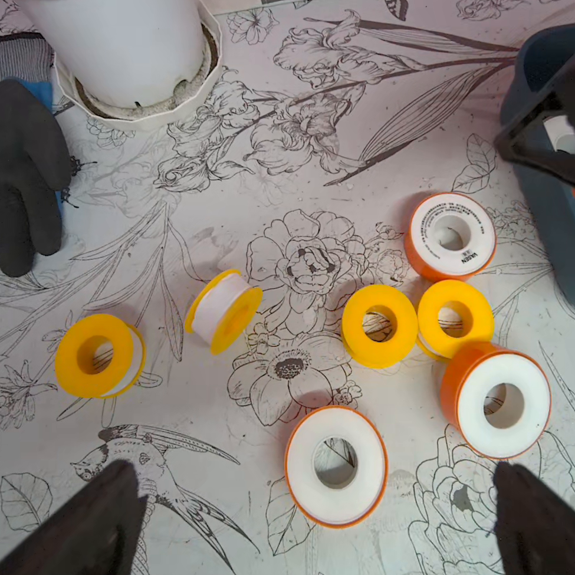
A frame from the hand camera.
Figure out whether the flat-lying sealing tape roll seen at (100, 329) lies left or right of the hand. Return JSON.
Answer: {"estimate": "left"}
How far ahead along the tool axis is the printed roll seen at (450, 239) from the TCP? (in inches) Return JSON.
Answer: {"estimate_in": 10.1}
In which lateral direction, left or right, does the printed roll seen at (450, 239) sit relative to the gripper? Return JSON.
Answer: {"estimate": "right"}
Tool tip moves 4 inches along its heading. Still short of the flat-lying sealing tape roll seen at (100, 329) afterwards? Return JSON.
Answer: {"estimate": true}
